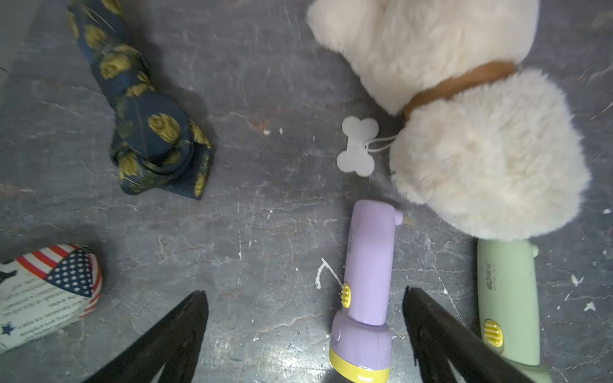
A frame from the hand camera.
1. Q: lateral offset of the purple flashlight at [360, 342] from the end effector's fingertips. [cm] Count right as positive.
4.0
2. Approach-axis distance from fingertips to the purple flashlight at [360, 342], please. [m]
0.027
